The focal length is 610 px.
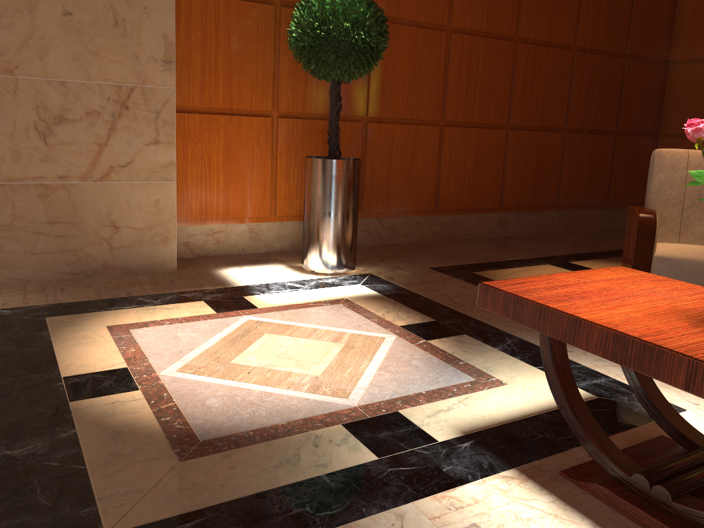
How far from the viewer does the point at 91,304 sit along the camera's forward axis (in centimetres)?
328

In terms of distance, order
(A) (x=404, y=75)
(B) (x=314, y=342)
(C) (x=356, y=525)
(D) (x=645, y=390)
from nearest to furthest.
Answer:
(C) (x=356, y=525) → (D) (x=645, y=390) → (B) (x=314, y=342) → (A) (x=404, y=75)

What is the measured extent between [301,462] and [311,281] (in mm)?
2170

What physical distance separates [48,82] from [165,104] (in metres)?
0.67

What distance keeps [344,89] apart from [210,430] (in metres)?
3.38

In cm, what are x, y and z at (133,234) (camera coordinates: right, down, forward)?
(-140, -4, 391)

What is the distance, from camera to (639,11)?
6433 millimetres

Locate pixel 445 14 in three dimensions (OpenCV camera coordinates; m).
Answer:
(0.80, -1.92, 5.20)

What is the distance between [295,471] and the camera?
5.92 feet

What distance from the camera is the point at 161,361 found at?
2572mm

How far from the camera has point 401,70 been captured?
5077 millimetres

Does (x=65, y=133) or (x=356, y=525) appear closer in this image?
(x=356, y=525)

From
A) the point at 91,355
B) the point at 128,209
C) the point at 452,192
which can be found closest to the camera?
the point at 91,355

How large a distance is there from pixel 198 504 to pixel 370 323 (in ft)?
5.48

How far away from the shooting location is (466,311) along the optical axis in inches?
138

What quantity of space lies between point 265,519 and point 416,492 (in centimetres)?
43

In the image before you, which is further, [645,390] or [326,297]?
[326,297]

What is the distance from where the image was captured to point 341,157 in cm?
446

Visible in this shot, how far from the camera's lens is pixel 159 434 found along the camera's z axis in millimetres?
1983

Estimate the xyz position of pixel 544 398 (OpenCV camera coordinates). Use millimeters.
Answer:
(754, 623, 2390)

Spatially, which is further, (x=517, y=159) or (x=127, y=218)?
(x=517, y=159)

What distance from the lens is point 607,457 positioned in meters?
1.76

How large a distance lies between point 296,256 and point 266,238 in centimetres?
29
